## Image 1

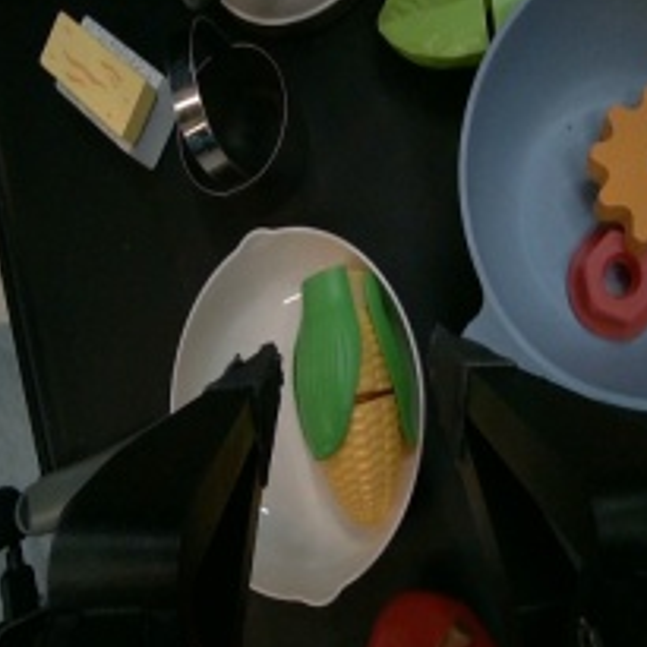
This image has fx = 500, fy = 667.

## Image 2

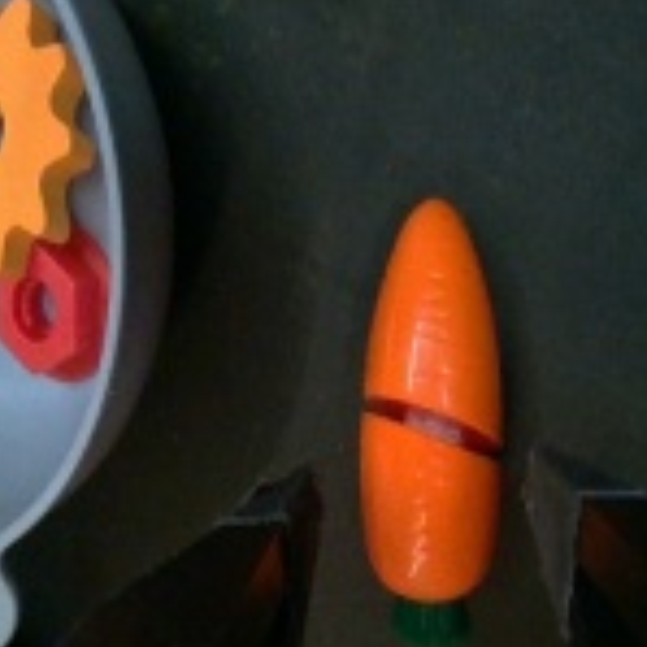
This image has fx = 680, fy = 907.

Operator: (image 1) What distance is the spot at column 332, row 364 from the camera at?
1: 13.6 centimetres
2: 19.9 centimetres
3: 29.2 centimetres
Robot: 2: 19.9 centimetres
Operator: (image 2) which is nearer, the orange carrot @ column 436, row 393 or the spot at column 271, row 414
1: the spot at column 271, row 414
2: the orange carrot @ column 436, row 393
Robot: 2: the orange carrot @ column 436, row 393
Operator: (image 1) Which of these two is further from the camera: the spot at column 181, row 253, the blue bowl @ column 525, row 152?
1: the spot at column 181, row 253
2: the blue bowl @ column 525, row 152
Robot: 1: the spot at column 181, row 253
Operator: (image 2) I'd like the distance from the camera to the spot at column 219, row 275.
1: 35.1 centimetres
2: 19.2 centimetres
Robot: 2: 19.2 centimetres
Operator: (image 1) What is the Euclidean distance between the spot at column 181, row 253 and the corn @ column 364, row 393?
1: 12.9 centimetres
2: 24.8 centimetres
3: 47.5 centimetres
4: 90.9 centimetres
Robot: 1: 12.9 centimetres
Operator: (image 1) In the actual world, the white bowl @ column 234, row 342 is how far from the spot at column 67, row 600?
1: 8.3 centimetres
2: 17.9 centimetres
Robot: 2: 17.9 centimetres
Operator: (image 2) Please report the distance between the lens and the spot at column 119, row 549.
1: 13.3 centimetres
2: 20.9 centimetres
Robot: 2: 20.9 centimetres
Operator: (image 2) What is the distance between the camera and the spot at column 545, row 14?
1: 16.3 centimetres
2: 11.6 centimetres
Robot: 1: 16.3 centimetres
